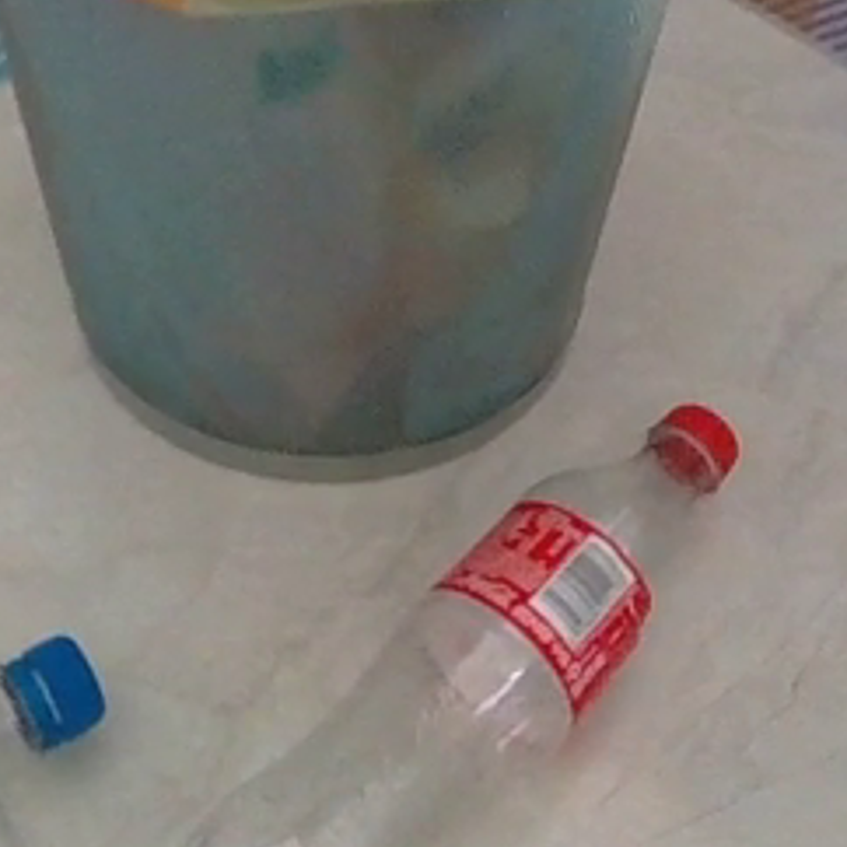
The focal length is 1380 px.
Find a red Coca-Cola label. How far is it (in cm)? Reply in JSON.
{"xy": [547, 568], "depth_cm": 42.3}
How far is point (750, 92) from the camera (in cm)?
70.9
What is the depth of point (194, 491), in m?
0.514
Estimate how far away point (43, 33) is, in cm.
40.3
